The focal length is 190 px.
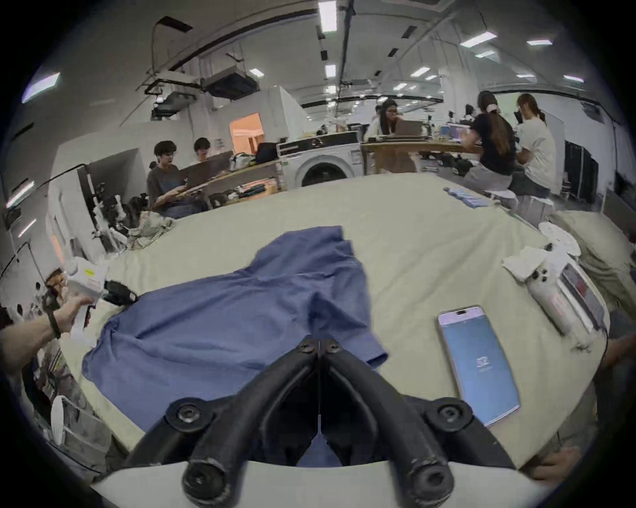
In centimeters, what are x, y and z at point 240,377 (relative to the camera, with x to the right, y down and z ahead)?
(-8.7, 13.9, 17.2)

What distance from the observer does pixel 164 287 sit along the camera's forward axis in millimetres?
363

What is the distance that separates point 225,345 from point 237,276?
0.494 feet

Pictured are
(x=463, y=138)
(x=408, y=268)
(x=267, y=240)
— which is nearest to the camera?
(x=408, y=268)

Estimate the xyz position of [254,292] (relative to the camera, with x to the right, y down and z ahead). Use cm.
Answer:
(-10.6, 6.3, 29.7)

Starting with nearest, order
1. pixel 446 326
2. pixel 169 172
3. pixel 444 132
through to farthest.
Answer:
pixel 446 326, pixel 444 132, pixel 169 172

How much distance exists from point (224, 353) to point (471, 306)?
13.00 inches

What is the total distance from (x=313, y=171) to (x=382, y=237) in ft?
3.63

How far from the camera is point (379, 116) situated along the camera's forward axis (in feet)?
5.29

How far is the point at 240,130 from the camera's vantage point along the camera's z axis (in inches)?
199.04

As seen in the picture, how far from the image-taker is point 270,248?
39.1 cm

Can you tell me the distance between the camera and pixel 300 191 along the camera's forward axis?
3.004 ft

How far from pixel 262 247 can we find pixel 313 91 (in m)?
8.52

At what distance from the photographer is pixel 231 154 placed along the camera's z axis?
1580 mm

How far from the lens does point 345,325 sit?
0.21 metres

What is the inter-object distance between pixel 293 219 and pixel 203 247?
306 mm

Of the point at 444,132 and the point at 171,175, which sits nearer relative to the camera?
the point at 444,132

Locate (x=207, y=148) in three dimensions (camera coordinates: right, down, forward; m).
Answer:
(-1.336, -1.284, 1.799)

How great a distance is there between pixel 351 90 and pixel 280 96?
11.177 feet

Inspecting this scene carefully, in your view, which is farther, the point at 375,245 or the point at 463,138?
the point at 463,138

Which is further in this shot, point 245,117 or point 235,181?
point 245,117

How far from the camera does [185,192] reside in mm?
1301

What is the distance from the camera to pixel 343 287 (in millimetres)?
267
